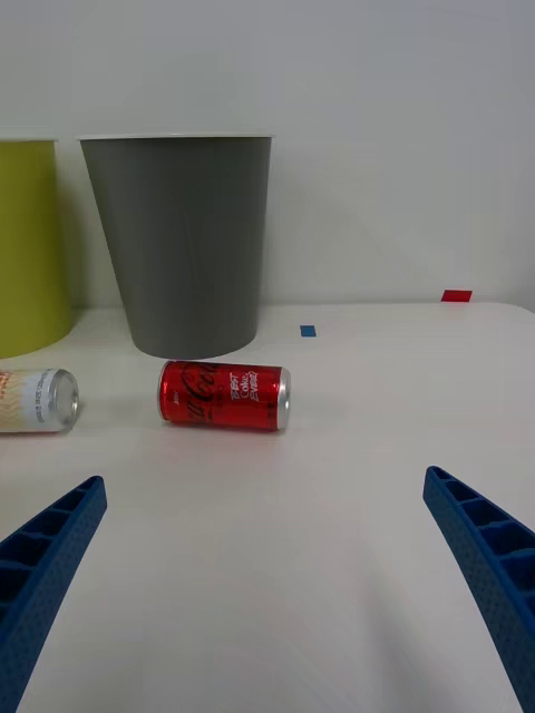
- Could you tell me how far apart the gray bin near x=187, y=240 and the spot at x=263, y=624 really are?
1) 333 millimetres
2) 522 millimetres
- 1) 333 millimetres
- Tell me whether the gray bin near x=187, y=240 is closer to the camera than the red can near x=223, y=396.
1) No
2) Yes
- 1) No
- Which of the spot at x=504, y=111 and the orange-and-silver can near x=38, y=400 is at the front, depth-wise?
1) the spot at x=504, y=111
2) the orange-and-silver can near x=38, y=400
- 2) the orange-and-silver can near x=38, y=400
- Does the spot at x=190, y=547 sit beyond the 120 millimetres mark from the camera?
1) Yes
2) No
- 1) Yes
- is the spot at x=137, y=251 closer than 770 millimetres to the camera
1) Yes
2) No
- 1) Yes
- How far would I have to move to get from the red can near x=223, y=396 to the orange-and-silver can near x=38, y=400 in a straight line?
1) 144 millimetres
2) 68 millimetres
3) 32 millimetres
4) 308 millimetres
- 1) 144 millimetres
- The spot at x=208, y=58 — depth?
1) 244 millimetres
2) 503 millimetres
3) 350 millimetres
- 2) 503 millimetres
